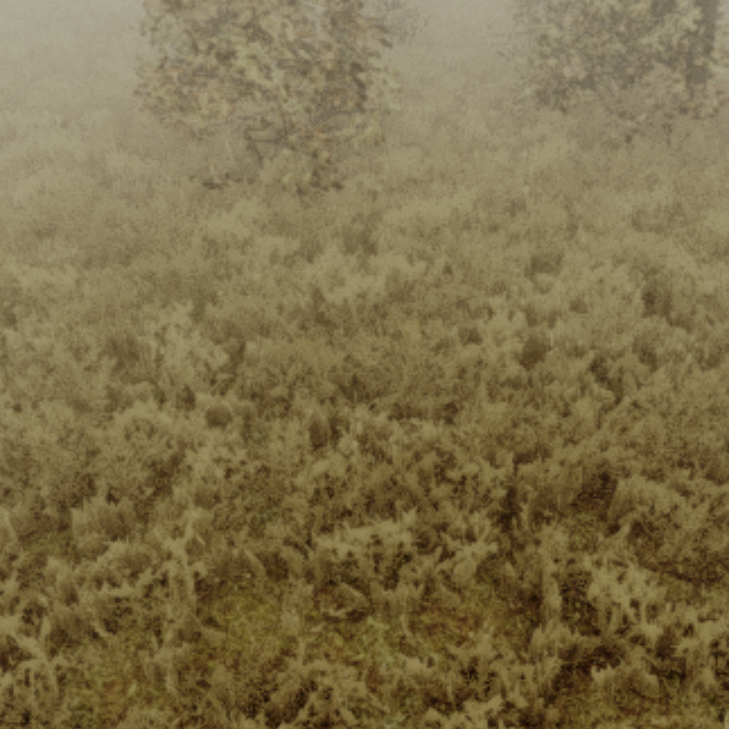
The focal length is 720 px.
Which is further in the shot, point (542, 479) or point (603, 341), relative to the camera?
point (603, 341)

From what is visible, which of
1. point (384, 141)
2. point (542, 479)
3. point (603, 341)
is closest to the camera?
point (542, 479)

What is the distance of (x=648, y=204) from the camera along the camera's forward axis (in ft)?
25.4

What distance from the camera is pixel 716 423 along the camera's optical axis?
492cm

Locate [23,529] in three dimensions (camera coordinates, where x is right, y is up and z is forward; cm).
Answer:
(-218, -106, 477)

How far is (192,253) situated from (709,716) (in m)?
5.32

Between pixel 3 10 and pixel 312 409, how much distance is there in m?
13.2

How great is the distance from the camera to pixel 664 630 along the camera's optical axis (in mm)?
3793

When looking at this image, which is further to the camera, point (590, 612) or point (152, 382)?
point (152, 382)

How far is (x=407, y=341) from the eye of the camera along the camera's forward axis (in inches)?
211

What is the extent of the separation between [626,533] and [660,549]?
0.21 m

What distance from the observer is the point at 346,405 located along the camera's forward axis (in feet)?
18.8

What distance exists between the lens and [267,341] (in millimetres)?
5743

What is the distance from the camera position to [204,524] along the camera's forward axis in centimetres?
429

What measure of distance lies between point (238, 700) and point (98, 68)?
9651 mm

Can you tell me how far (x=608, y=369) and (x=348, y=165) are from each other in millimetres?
4344

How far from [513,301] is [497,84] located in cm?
603

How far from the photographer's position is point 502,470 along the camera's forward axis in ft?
15.1

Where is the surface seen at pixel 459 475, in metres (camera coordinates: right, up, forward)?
(0.63, -0.72, 4.69)

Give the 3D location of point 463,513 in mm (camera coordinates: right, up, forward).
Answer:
(639, -940, 4551)

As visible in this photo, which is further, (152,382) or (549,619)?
(152,382)

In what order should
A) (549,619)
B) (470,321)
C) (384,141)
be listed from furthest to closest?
1. (384,141)
2. (470,321)
3. (549,619)

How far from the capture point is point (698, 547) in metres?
4.30
